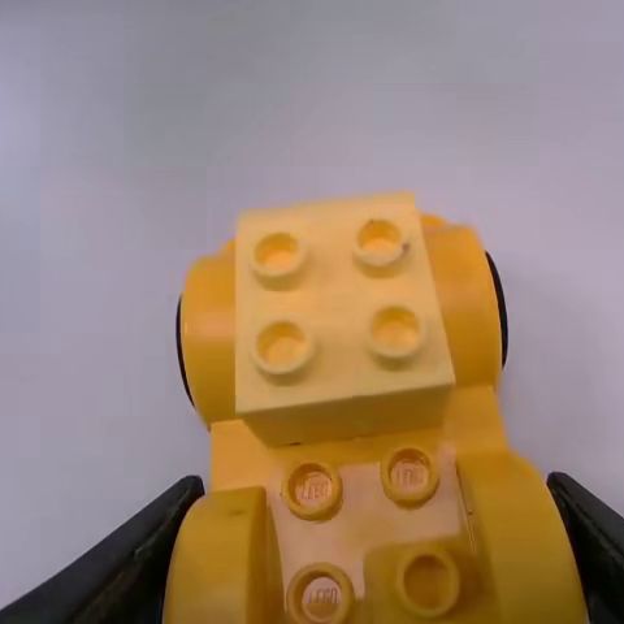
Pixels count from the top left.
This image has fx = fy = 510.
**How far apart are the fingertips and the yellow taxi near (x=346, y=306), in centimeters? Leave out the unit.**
4.0

